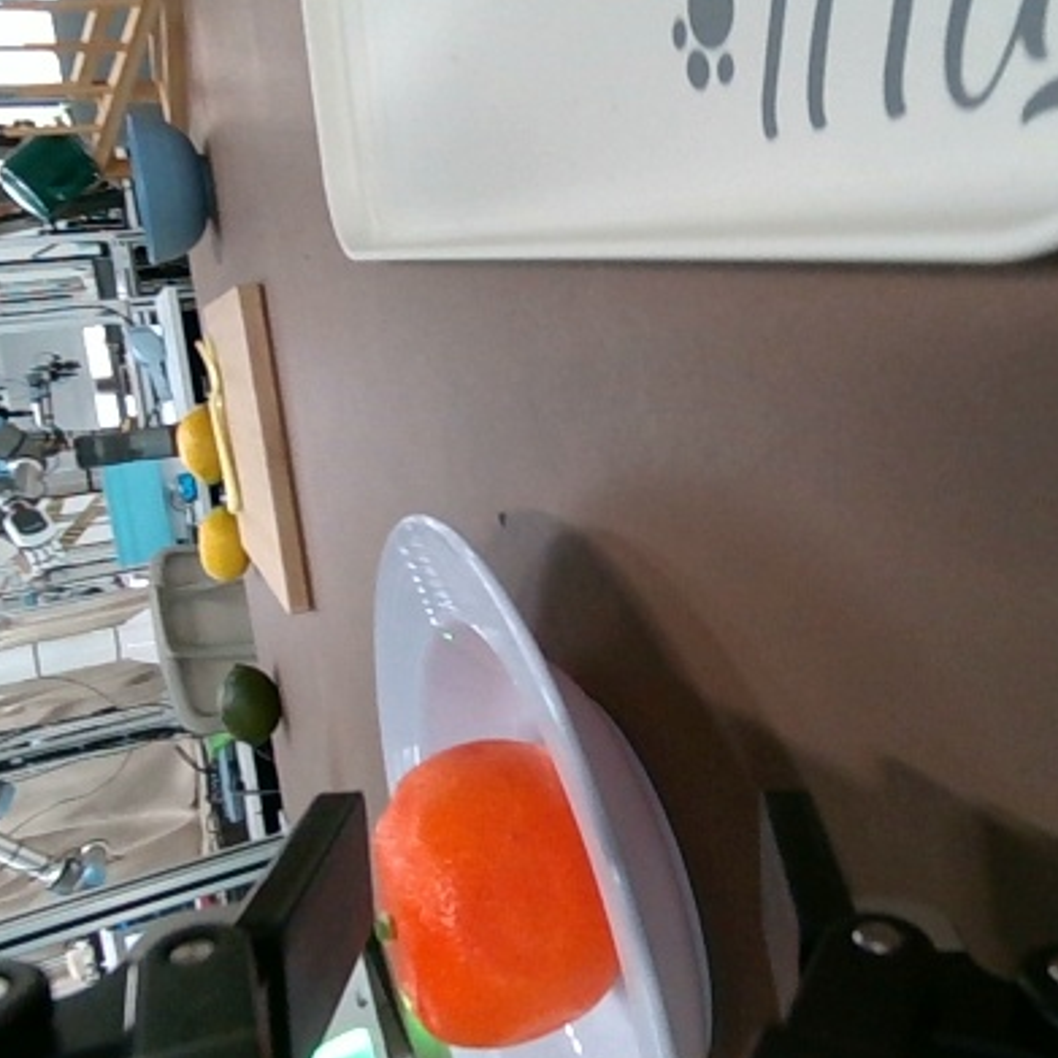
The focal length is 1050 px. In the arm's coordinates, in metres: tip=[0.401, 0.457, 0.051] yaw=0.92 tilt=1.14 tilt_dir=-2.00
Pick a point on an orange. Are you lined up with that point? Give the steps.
Orange: at (501, 940)
Where the gripper would land, going straight down: (820, 751)
Offset right in the image ≈ -0.042 m
Offset up in the image ≈ -0.057 m
Image right, in the arm's axes = (cos(yaw), sin(yaw)) = (cos(0.92), sin(0.92)) = (0.606, 0.796)
Image up, in the arm's axes = (-sin(yaw), cos(yaw)) = (-0.796, 0.606)
Move = offset right × image right + offset up × image up = -0.042 × (0.606, 0.796) + (-0.057) × (-0.796, 0.606) = (0.020, -0.068) m
Goal = tip + move = (0.401, 0.457) + (0.020, -0.068) = (0.421, 0.389) m
Length of the move = √(0.020² + (-0.068)²) = 0.071 m
Lined up (within 0.02 m)? 0.071 ≥ 0.02, so no
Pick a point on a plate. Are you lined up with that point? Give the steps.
Plate: at (466, 675)
Where the gripper would land, going straight down: (820, 751)
Offset right in the image ≈ -0.142 m
Offset up in the image ≈ -0.053 m, ignoring height (the point only appears above the landing spot because of the viewpoint)
Image right, in the arm's axes = (cos(yaw), sin(yaw)) = (cos(0.92), sin(0.92)) = (0.606, 0.796)
Image up, in the arm's axes = (-sin(yaw), cos(yaw)) = (-0.796, 0.606)
Move = offset right × image right + offset up × image up = -0.142 × (0.606, 0.796) + (-0.053) × (-0.796, 0.606) = (-0.044, -0.145) m
Goal = tip + move = (0.401, 0.457) + (-0.044, -0.145) = (0.357, 0.312) m
Length of the move = √((-0.044)² + (-0.145)²) = 0.152 m
Lined up (within 0.02 m)? 0.152 ≥ 0.02, so no
